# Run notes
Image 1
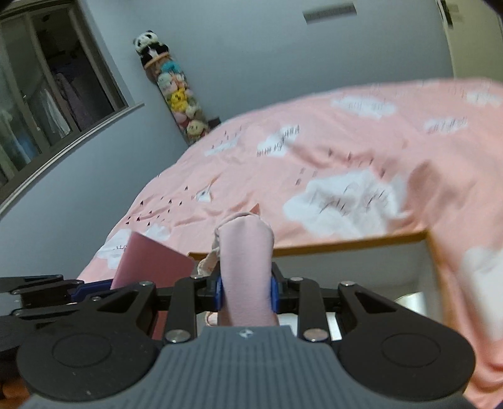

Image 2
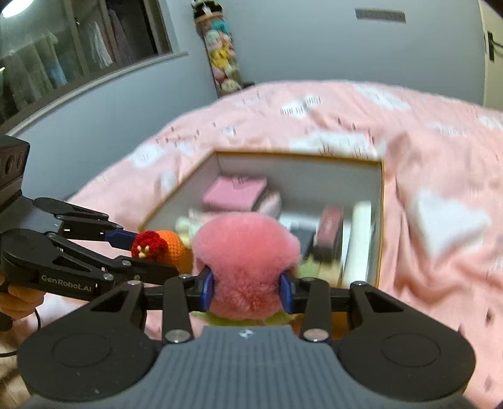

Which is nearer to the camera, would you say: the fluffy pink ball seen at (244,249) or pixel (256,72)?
That's the fluffy pink ball seen at (244,249).
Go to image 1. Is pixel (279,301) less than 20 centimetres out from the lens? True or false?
True
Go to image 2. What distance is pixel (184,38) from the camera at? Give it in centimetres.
I'd estimate 166.2 centimetres.
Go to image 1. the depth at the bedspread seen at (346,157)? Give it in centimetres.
Estimated at 51.2 centimetres.
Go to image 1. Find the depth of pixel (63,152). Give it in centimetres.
Around 109.6 centimetres.
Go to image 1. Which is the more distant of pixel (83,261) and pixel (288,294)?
Pixel (83,261) lies farther out.
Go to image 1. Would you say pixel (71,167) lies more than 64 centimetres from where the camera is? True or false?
True
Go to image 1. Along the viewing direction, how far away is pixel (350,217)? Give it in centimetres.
Looks like 37.8 centimetres.
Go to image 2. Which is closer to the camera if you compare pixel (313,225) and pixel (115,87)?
Pixel (313,225) sits closer.
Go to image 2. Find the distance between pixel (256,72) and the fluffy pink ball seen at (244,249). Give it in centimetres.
~235.4 centimetres
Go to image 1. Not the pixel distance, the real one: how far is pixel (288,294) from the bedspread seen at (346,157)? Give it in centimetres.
~49.5 centimetres
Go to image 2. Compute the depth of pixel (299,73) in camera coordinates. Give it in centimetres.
Roughly 185.6 centimetres.
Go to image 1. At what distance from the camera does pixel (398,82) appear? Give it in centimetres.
I'd estimate 140.8 centimetres.
